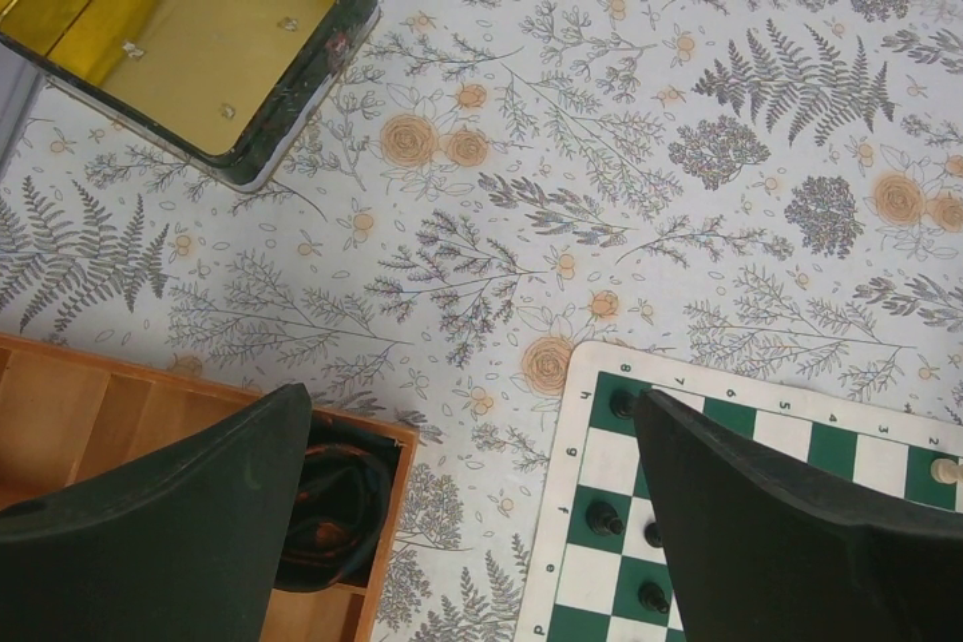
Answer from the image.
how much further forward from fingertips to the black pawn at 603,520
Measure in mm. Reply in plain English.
Looks like 53 millimeters.

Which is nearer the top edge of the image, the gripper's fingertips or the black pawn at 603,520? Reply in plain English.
The gripper's fingertips are nearer the top of the image than the black pawn at 603,520.

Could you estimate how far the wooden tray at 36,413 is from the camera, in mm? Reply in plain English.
The camera is 347 millimeters from the wooden tray.

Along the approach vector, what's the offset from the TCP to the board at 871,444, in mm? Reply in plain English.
Still 107 millimeters.

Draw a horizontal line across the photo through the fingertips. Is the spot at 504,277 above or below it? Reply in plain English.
In the photo, the spot at 504,277 is above the fingertips.

